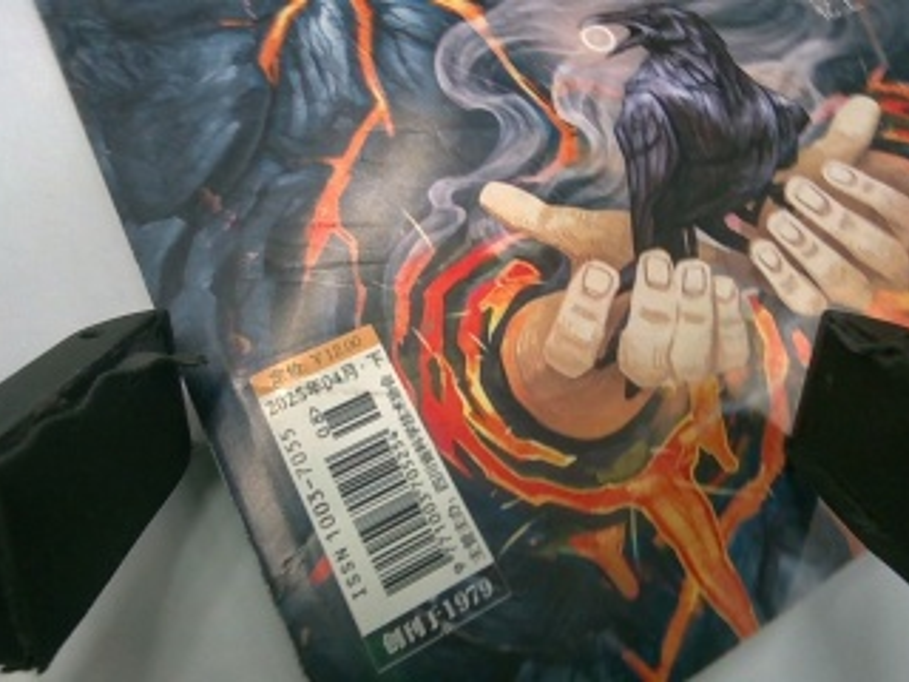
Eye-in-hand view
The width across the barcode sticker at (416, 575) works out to 2.0 centimeters.
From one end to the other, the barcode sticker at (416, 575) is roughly 4.4 centimeters.
